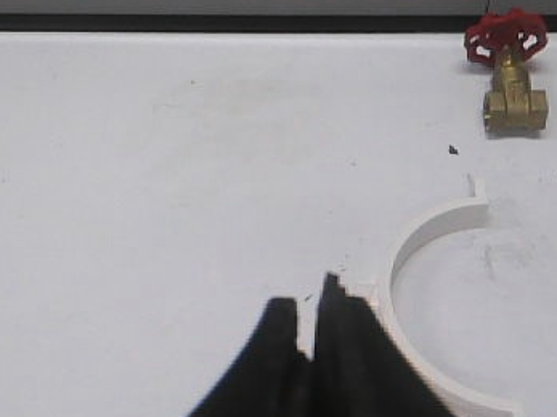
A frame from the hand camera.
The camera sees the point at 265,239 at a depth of 42.1 cm.
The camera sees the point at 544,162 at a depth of 44.6 cm.
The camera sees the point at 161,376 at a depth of 37.2 cm.
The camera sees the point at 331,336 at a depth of 11.4 cm.
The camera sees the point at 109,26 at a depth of 54.4 cm.
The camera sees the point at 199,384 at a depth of 36.9 cm.
